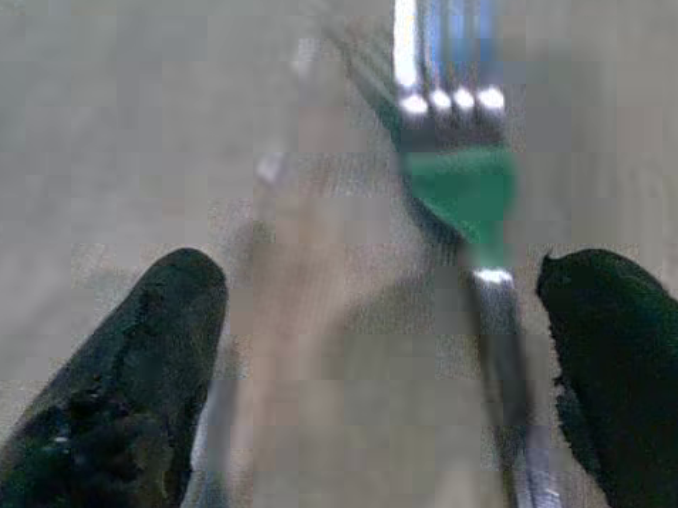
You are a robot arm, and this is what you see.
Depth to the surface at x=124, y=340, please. Roughly 0.072 m.
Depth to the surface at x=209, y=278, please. Roughly 0.098 m.
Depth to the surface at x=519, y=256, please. Roughly 0.125 m.
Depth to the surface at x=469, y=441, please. Roughly 0.110 m.
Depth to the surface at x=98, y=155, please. Roughly 0.144 m.
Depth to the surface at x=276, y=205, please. Roughly 0.135 m.
